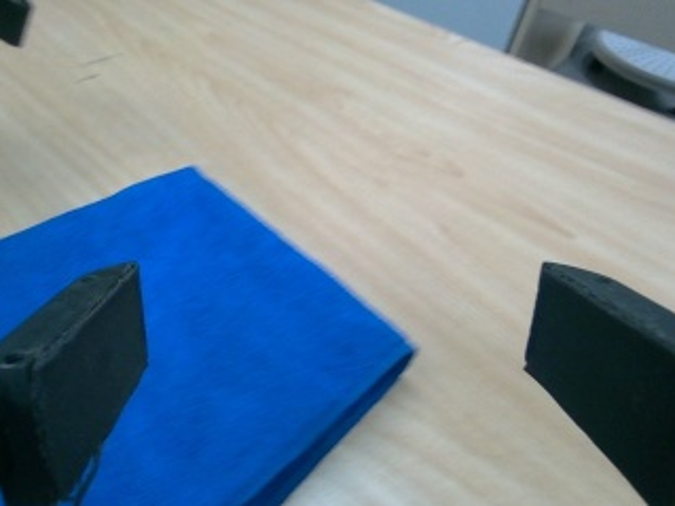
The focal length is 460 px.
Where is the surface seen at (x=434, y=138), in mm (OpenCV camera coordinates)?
(65, -78, 319)

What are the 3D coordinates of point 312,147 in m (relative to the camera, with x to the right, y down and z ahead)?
(-0.017, -0.068, 0.296)

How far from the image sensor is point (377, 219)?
0.26 meters

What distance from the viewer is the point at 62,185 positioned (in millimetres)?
244

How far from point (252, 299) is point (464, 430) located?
0.10 m

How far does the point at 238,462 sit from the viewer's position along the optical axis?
0.14m

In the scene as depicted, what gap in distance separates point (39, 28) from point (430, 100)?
328 mm

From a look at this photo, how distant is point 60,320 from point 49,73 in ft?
1.10

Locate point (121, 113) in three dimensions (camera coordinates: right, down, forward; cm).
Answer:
(-14.5, -9.4, 29.6)

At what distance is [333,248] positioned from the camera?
0.24 metres

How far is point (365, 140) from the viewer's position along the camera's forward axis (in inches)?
12.12

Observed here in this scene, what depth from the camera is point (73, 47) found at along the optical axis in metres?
0.35

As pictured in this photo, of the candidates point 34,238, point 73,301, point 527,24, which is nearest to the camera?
point 73,301

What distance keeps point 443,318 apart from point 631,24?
54.30 inches

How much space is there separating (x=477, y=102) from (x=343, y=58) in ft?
0.38

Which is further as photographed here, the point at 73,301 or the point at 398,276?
the point at 398,276

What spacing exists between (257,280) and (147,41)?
0.29 metres

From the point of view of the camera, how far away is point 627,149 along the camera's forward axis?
339 mm

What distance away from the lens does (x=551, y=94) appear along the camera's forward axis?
0.38 meters

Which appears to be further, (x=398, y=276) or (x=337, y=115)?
(x=337, y=115)

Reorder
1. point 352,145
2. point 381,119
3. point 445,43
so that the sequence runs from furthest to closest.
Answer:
point 445,43 > point 381,119 > point 352,145

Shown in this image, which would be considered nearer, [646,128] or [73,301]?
[73,301]

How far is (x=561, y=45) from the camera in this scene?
1695mm
